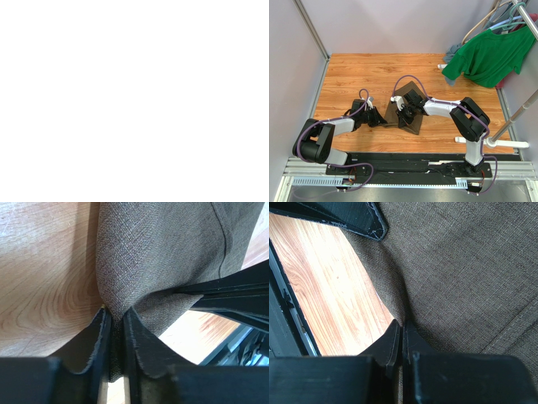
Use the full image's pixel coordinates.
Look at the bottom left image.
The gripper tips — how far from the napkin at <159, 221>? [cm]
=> 5.9
